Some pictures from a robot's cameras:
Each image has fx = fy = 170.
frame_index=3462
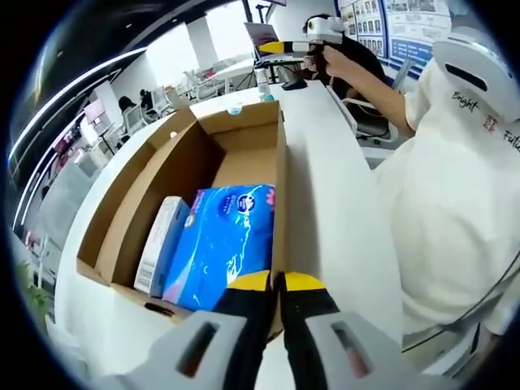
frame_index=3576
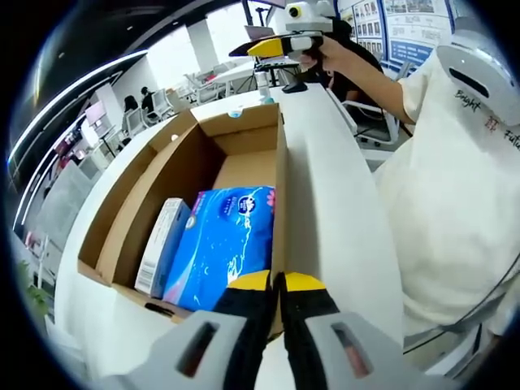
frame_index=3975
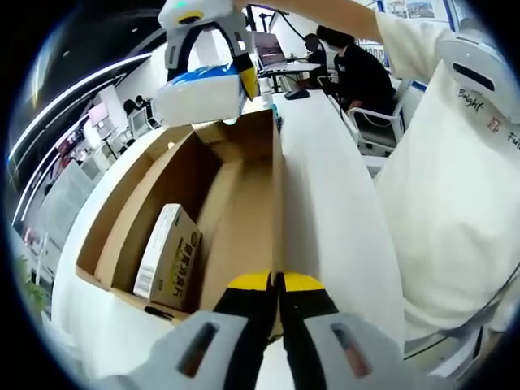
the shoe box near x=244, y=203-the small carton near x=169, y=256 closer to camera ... small carton
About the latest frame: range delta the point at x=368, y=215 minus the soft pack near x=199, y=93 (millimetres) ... 61
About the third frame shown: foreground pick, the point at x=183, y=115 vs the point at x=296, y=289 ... point at x=296, y=289
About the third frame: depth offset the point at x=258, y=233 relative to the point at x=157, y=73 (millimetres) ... -2739
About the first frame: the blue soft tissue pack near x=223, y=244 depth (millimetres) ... 137
